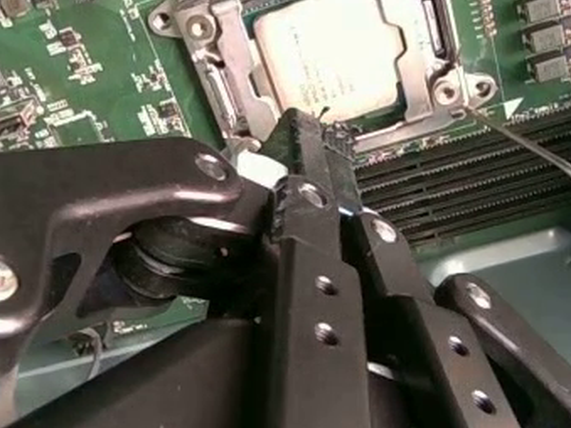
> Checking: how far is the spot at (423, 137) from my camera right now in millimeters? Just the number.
236
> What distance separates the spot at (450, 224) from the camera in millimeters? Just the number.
254
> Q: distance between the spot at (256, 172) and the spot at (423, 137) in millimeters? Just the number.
113
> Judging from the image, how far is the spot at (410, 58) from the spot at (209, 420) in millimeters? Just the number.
165
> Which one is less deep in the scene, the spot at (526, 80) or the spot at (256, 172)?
spot at (256, 172)
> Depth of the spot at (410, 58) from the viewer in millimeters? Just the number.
214
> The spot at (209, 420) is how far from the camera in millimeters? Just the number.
75
